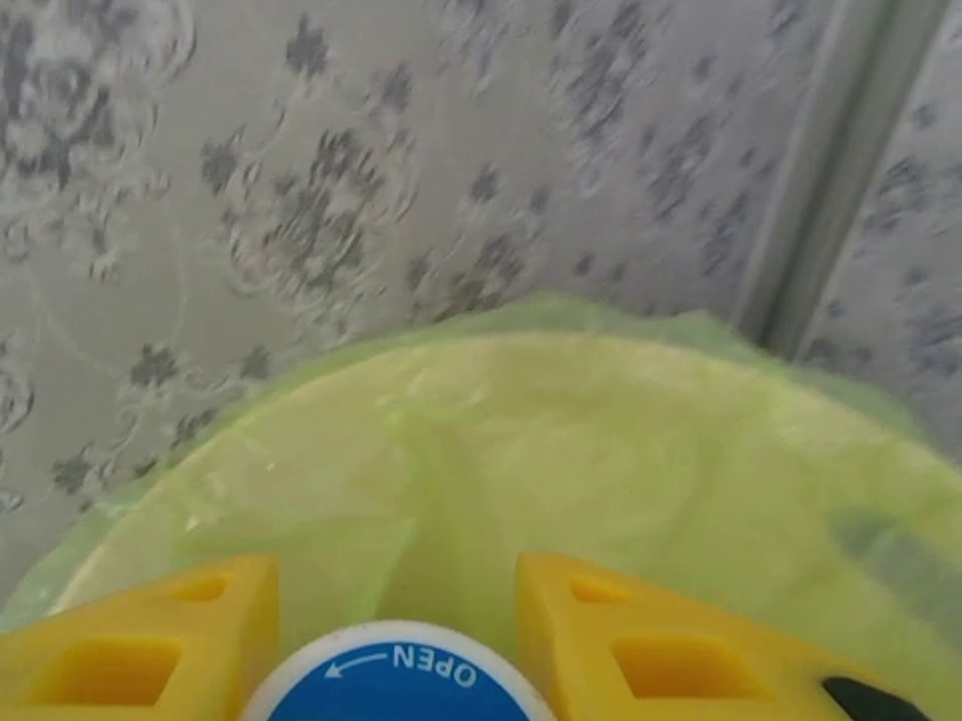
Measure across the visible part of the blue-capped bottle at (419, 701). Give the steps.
Actual size ≈ 2.6 cm
Edges: (249, 701), (542, 701)
Size in the image = 542 - 249 = 293 px
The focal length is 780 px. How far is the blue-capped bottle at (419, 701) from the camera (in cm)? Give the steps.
Depth = focal length * actual size / size in the image = 780 * 2.6 / 293 = 6.9 cm
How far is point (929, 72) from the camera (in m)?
0.36
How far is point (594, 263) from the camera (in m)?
0.32
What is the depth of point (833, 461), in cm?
21.4
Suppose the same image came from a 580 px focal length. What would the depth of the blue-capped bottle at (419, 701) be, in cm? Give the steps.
Depth = focal length * actual size / size in the image = 580 * 2.6 / 293 = 5.1 cm
